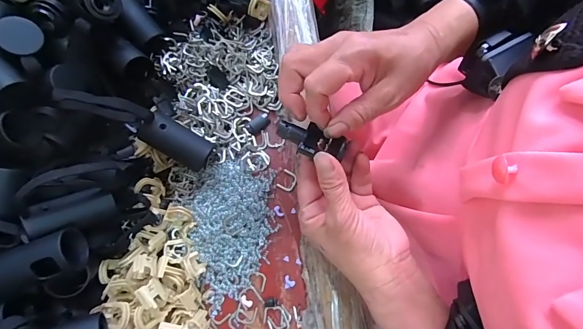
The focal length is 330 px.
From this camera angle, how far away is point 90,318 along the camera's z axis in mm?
255

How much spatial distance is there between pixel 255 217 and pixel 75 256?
144 millimetres

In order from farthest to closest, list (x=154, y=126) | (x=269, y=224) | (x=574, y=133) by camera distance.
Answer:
(x=269, y=224) → (x=154, y=126) → (x=574, y=133)

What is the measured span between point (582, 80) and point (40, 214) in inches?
13.76

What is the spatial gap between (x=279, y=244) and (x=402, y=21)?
508 mm

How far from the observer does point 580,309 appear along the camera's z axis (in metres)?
0.13

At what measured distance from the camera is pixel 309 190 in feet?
0.86

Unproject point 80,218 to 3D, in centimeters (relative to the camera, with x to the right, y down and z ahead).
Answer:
(-16.6, 4.3, 27.3)

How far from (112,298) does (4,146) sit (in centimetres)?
15.0

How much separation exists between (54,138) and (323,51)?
9.16 inches

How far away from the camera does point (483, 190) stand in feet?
0.58

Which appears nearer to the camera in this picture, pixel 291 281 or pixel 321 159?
pixel 321 159

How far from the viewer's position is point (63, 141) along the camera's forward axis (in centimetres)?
29.1

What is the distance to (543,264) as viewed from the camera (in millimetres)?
149

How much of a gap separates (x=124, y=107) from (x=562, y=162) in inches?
11.56

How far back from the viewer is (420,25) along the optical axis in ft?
0.79

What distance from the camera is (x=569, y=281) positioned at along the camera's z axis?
141 mm

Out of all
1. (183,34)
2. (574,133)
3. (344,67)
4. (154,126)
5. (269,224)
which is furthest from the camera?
(183,34)

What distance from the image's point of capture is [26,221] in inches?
10.06

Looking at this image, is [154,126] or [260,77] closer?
[154,126]

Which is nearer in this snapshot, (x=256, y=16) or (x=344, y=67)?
(x=344, y=67)

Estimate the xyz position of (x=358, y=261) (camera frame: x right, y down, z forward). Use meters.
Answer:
(0.047, 0.067, 0.231)

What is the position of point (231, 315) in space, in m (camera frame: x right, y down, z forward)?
(-0.056, 0.141, 0.320)
